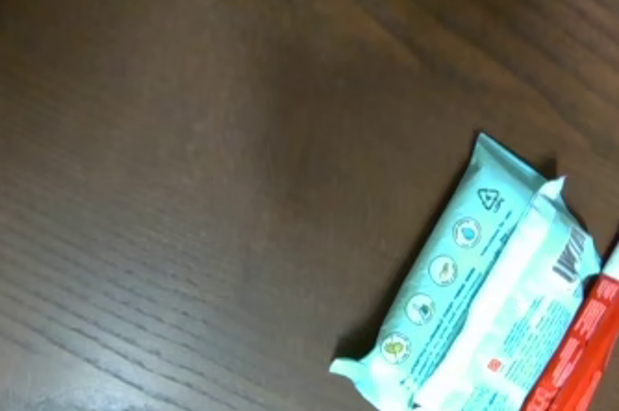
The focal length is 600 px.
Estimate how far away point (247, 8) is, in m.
0.253
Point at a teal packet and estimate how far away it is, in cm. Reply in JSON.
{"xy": [492, 293], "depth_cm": 25.3}
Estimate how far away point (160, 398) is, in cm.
26.5
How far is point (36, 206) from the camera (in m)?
0.251
